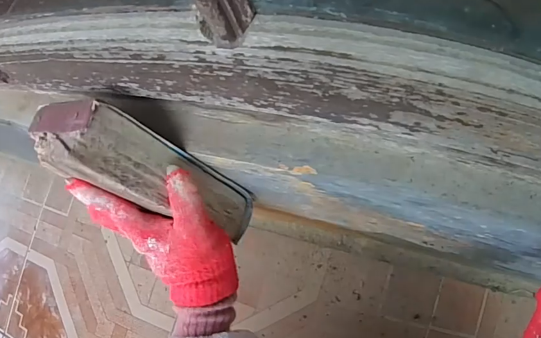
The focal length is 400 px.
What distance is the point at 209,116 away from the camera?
284 mm

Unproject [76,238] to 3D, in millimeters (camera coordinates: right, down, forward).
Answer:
(-292, 104, 539)

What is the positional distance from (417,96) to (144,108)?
0.696 ft

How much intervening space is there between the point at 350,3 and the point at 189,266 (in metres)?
0.23

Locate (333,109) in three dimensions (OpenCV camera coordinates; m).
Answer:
(0.033, -0.031, 0.201)

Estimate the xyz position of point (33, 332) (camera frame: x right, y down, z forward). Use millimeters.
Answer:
(-372, 260, 506)

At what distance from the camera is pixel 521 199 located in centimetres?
21.8

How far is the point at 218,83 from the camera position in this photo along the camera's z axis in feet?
0.68

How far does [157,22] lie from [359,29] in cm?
9.7

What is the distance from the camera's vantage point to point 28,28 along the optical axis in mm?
207

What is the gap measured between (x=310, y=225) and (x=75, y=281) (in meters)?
0.35

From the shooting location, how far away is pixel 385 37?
150mm

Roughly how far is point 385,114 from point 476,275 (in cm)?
32.0

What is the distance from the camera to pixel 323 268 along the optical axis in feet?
1.49

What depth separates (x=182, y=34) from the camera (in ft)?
0.58

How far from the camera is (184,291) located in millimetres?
315

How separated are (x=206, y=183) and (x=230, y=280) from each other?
87 mm

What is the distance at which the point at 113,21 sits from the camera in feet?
0.61
